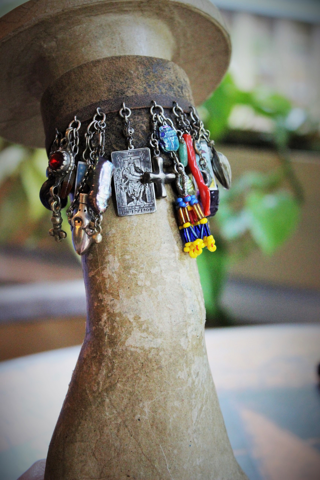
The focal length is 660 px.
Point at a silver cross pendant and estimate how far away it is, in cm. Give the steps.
Pixel: (159, 176)
Edge pixels: (154, 155), (163, 198)
Size in the image = sqrt((163 - 154)^2 + (198 - 155)^2) = 44 px
Actual size: about 1.7 cm
Distance from the camera = focal length * actual size / size in the image = 660 * 1.7 / 44 = 25.5 cm
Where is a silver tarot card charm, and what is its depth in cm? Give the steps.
Pixel: (133, 182)
Edge pixels: (129, 150), (136, 214)
Size in the image = sqrt((136 - 129)^2 + (214 - 150)^2) = 64 px
Actual size: about 2.5 cm
Distance from the camera = focal length * actual size / size in the image = 660 * 2.5 / 64 = 25.8 cm
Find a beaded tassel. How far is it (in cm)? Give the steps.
Pixel: (188, 229)
Edge pixels: (180, 198), (195, 258)
Size in the image = sqrt((195 - 180)^2 + (258 - 198)^2) = 62 px
Actual size: about 2.4 cm
Distance from the camera = focal length * actual size / size in the image = 660 * 2.4 / 62 = 25.5 cm
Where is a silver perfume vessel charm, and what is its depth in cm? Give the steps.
Pixel: (82, 226)
Edge pixels: (81, 254), (83, 193)
Size in the image = sqrt((83 - 81)^2 + (254 - 193)^2) = 61 px
Actual size: about 2.3 cm
Distance from the camera = focal length * actual size / size in the image = 660 * 2.3 / 61 = 24.9 cm
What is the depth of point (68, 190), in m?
0.258
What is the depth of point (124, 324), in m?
0.254
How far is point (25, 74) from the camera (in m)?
0.278
